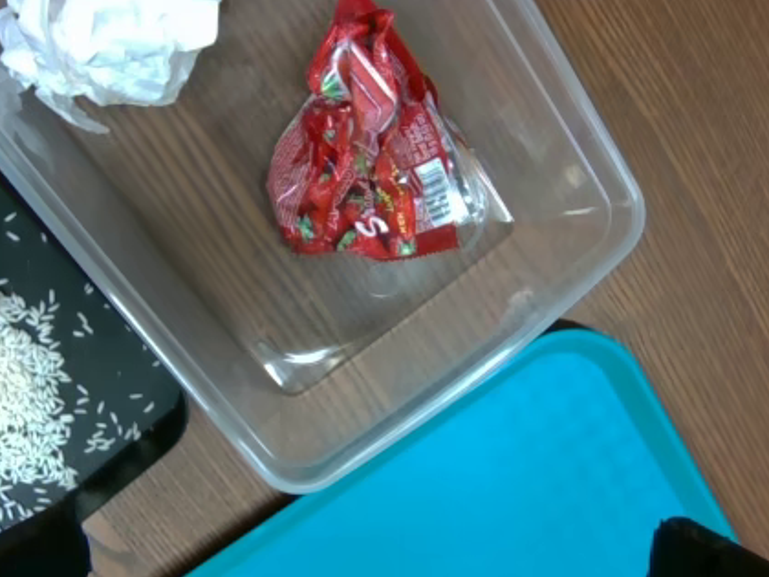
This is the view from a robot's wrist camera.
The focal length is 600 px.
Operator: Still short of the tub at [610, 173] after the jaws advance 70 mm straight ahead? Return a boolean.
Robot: True
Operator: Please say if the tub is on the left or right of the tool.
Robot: right
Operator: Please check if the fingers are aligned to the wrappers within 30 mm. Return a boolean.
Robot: True
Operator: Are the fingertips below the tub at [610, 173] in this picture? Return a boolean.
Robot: True
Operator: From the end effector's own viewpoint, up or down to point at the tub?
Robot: up
